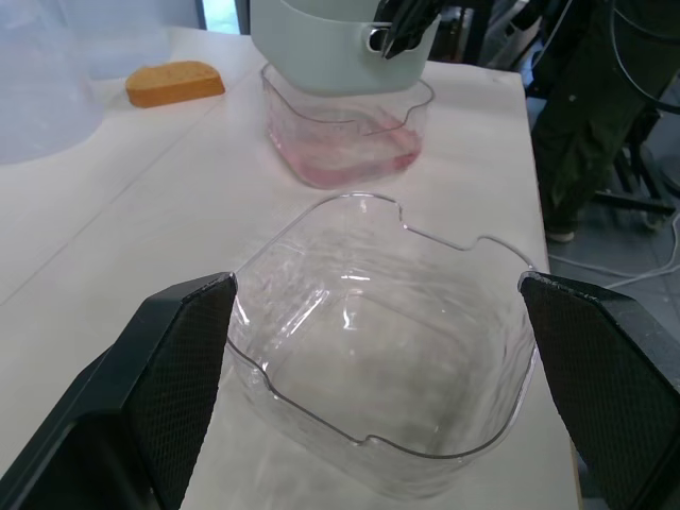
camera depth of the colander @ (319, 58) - 33.2cm
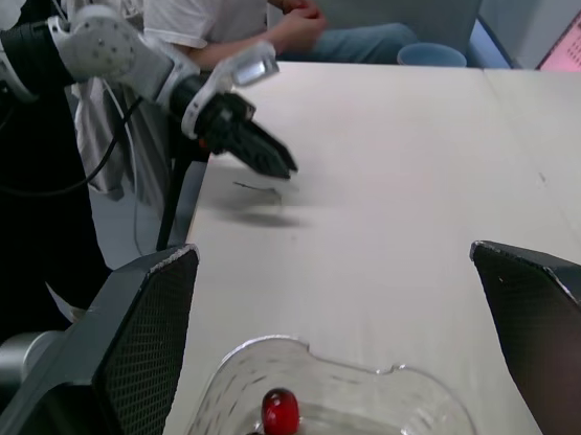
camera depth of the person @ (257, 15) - 87.6cm
